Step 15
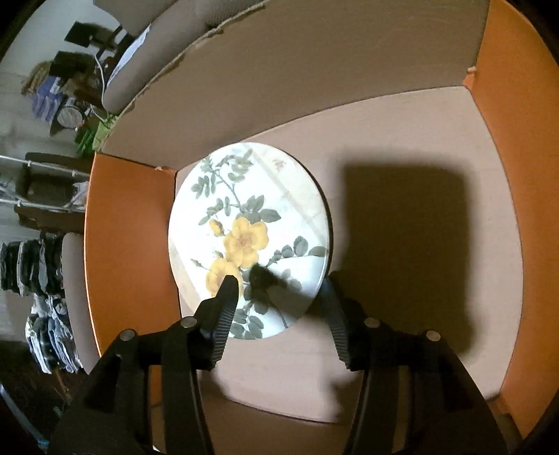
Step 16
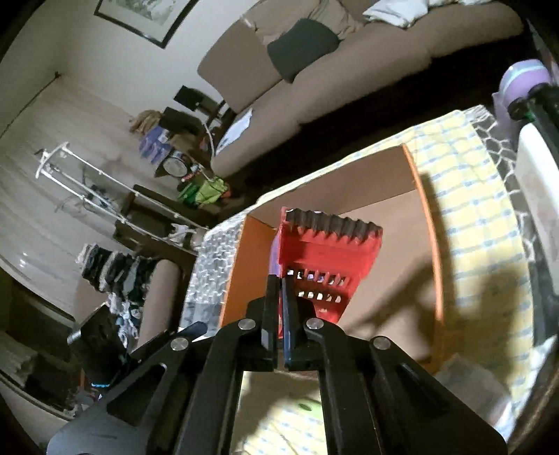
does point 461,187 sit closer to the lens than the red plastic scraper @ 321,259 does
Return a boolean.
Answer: false
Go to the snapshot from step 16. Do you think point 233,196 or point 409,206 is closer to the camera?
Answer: point 409,206
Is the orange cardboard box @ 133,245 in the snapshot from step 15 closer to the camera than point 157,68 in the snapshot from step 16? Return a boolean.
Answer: true
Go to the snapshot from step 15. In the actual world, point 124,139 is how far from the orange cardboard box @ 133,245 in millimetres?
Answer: 83 mm
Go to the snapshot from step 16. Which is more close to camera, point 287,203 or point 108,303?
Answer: point 287,203
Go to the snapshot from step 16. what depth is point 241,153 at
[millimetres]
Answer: 1045 mm
